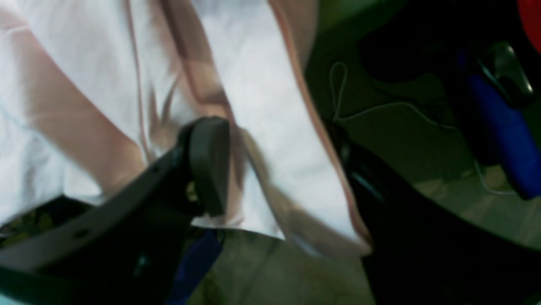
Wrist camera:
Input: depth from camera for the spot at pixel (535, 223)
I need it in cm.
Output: It's about 63.0 centimetres away.
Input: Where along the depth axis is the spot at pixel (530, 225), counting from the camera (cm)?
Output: Roughly 63.5 centimetres from the viewpoint.
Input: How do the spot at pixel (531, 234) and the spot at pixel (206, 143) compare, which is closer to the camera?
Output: It looks like the spot at pixel (206, 143) is nearer.
